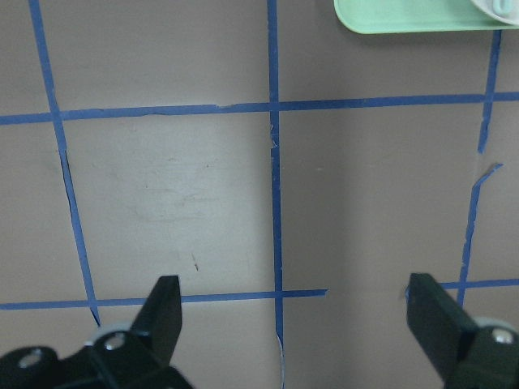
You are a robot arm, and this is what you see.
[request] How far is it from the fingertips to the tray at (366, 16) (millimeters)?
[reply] 338 millimetres
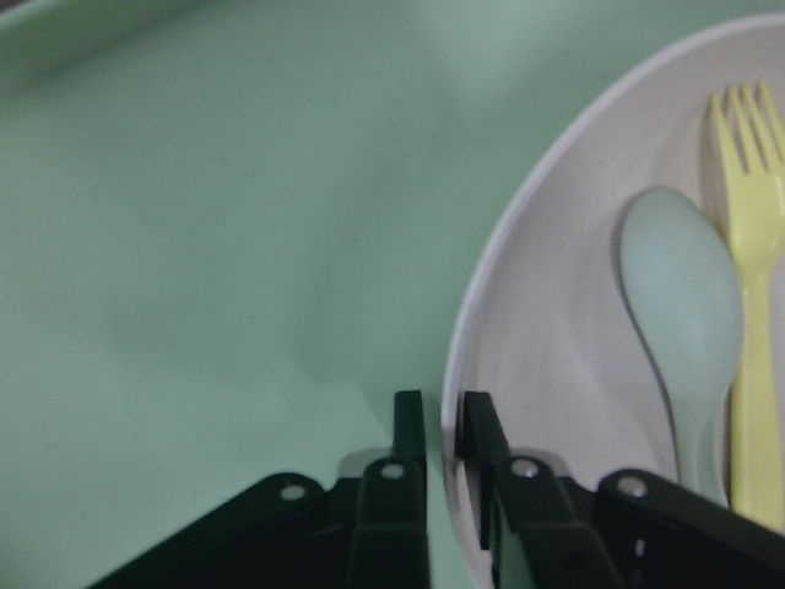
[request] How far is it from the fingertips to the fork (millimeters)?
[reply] 122 millimetres
